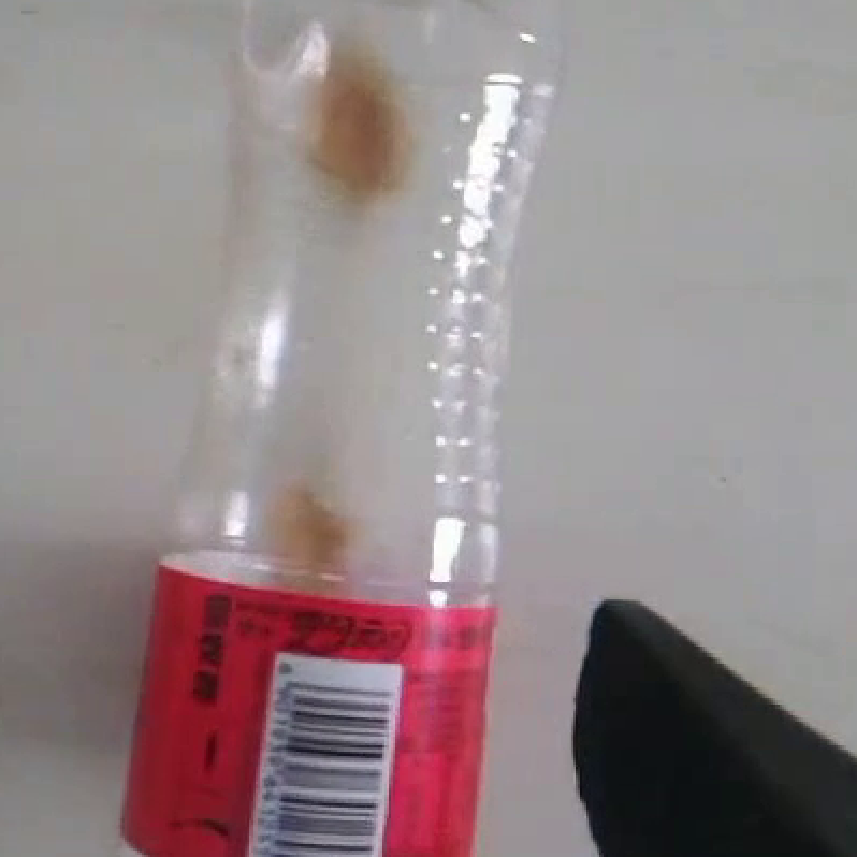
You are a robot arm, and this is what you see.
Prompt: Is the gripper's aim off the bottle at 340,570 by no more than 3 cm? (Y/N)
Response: N

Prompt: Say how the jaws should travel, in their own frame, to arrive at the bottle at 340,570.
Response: 1.1 cm to the right, then 3.9 cm down, then 9.1 cm forward

